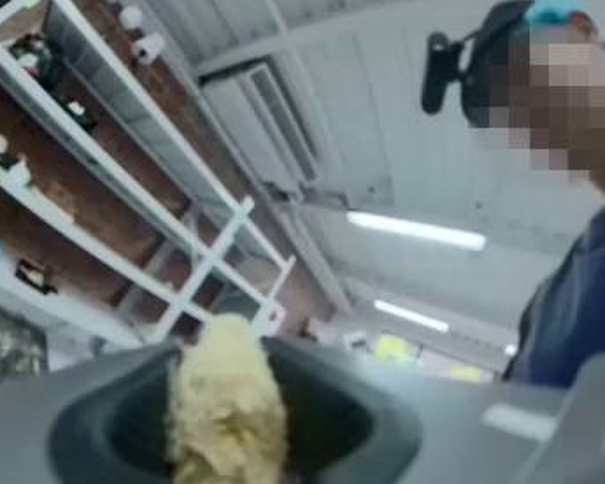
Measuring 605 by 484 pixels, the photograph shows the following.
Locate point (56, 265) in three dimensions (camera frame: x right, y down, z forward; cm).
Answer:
(-168.3, 22.7, 134.6)

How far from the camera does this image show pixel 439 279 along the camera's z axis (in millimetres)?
3410

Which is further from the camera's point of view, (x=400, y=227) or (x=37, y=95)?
(x=400, y=227)

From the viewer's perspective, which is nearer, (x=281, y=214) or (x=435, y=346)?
(x=281, y=214)

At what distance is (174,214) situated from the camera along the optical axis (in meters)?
2.069

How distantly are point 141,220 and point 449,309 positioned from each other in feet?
13.213

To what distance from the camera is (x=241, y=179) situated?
2.614 m

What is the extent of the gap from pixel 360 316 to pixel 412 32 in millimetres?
4986

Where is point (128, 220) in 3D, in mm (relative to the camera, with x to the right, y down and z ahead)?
(-1336, -147, 1750)

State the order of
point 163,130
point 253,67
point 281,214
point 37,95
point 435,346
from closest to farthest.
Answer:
point 37,95 < point 163,130 < point 253,67 < point 281,214 < point 435,346

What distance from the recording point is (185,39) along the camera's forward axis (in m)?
1.709

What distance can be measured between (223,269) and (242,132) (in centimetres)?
118.8

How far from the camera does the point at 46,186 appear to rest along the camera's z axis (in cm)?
88.4

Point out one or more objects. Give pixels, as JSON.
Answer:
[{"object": "scrubber", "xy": [228, 418]}]

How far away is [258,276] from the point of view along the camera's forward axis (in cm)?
298.2

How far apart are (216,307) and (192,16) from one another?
2.709 metres

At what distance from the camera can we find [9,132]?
0.861 metres

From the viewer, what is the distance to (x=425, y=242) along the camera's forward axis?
2.882 meters
